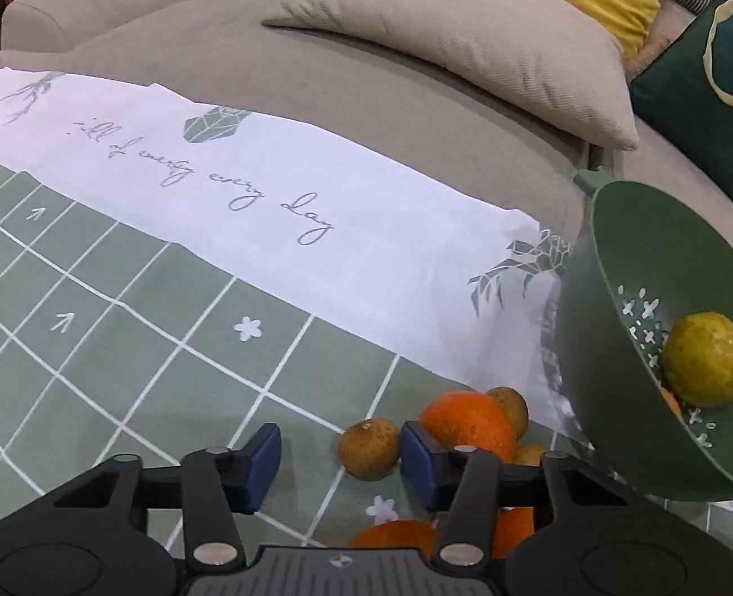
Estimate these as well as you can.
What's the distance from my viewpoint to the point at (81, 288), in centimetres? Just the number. 19.5
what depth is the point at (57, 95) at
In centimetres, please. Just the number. 32.1
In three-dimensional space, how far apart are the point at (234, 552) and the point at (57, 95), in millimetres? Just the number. 487
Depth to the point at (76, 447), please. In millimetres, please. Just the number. 146
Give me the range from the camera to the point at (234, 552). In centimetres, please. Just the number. 5.7
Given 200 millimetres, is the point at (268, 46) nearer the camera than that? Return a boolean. False
